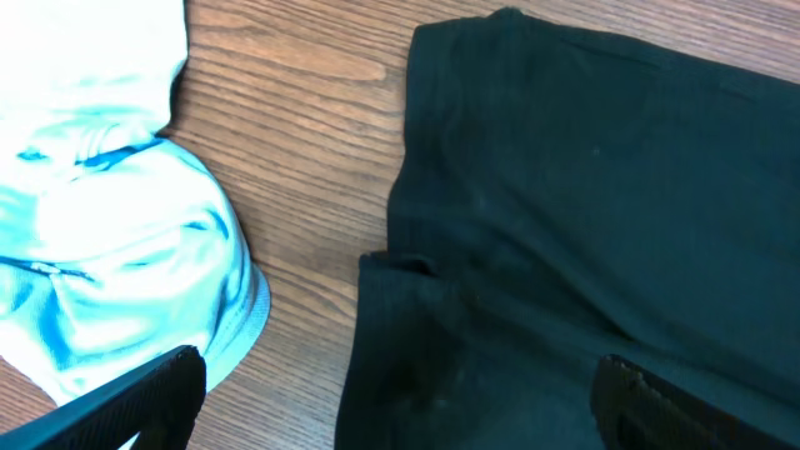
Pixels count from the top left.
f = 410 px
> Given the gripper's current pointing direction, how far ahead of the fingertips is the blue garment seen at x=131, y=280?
approximately 10.9 cm
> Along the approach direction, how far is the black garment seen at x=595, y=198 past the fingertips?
approximately 13.0 cm
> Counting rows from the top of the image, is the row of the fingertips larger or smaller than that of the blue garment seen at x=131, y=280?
larger
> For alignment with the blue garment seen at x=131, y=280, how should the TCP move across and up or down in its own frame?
14.4 cm left and 4.9 cm down
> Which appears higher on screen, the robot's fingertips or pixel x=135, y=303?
pixel x=135, y=303
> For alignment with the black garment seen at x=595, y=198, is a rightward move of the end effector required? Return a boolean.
true
